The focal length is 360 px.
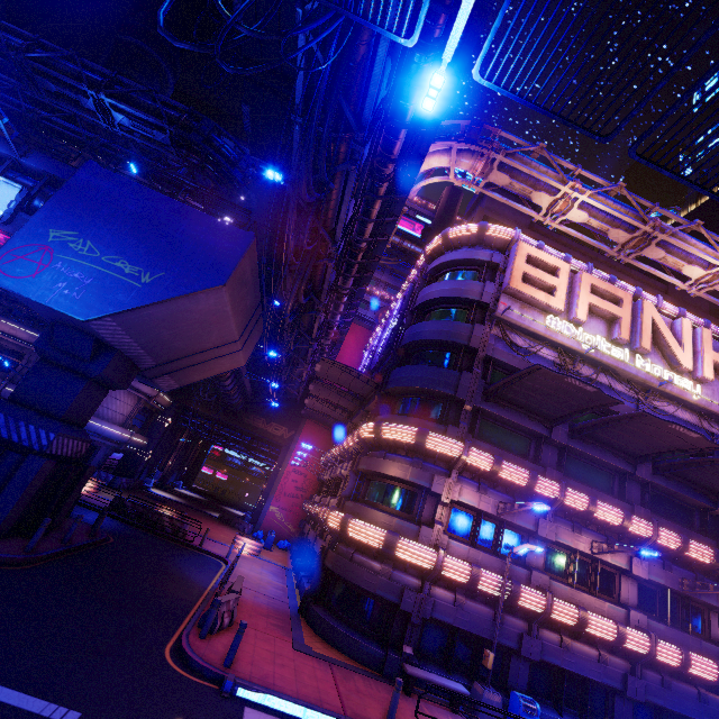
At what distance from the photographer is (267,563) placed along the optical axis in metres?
25.3

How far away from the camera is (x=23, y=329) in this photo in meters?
30.4

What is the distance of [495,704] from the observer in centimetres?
1279

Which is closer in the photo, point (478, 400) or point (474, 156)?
point (478, 400)

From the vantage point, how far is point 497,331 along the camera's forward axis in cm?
1969

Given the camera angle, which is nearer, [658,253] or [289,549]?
[658,253]

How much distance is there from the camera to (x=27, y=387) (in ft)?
46.9

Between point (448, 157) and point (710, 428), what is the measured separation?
21.5 m

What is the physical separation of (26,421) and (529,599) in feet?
69.2

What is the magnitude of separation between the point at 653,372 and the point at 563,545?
431 inches

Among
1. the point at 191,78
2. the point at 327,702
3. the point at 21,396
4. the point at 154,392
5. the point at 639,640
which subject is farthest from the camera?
the point at 191,78

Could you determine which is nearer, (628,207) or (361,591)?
(361,591)

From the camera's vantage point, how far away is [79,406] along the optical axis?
49.2ft

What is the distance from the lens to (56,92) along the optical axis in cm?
2333

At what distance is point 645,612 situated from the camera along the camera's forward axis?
1702 centimetres

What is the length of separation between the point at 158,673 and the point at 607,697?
18.4 m

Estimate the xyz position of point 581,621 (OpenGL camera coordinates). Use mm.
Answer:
(9161, -10831, -14844)

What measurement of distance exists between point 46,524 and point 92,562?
2715 millimetres

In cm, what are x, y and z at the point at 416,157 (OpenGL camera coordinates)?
(236, 840, -1497)

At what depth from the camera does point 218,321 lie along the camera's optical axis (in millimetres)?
16734

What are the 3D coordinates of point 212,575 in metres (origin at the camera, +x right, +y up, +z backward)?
(-7.41, -10.93, -18.17)

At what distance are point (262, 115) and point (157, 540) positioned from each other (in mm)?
23072

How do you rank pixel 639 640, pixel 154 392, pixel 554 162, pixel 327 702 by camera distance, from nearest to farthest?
pixel 327 702
pixel 639 640
pixel 554 162
pixel 154 392
